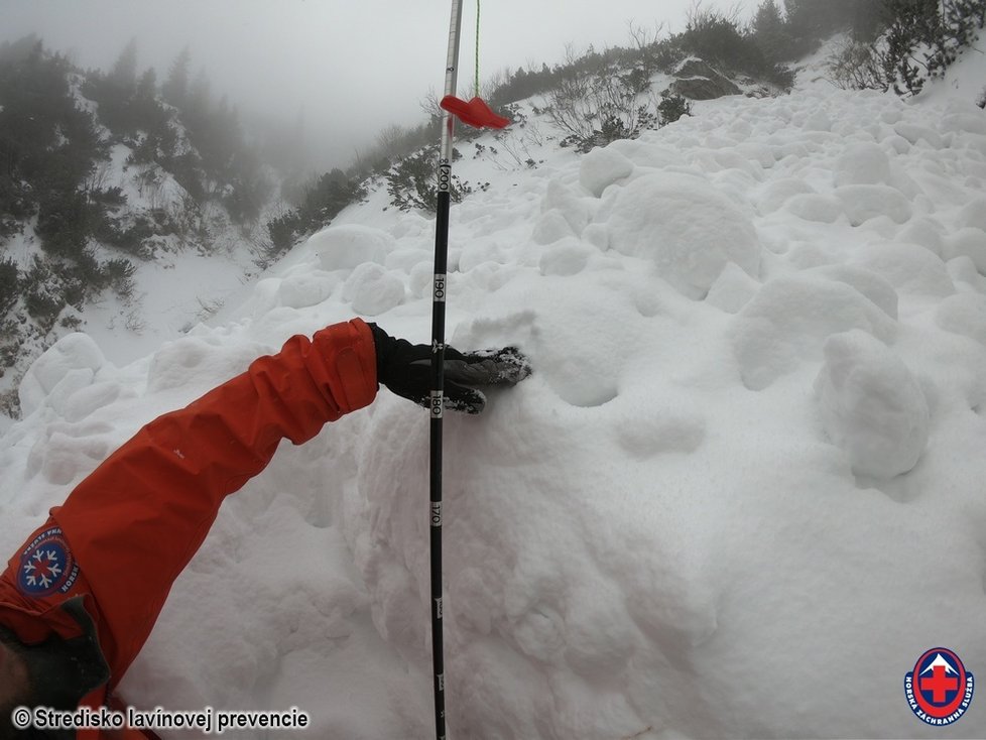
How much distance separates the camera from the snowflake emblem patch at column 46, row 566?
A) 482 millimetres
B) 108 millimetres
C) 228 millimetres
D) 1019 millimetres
A
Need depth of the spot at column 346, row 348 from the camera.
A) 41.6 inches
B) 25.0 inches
B
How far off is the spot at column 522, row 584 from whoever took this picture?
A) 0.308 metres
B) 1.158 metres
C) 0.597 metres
C
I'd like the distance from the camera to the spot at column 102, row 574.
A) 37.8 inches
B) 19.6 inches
B
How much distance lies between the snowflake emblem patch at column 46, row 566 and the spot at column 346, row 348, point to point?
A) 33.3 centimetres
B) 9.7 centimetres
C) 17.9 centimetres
A
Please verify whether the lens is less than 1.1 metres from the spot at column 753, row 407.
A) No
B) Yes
B
